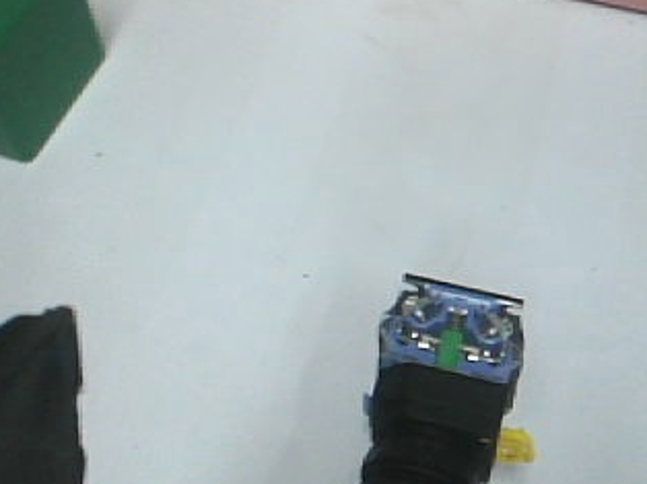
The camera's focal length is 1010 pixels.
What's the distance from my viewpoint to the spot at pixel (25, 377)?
About 9.6 cm

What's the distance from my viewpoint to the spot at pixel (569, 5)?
About 34.8 cm

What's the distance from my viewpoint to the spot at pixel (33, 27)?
About 30.0 cm

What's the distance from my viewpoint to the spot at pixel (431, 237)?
About 30.4 cm

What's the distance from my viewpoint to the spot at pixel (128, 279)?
About 30.3 cm

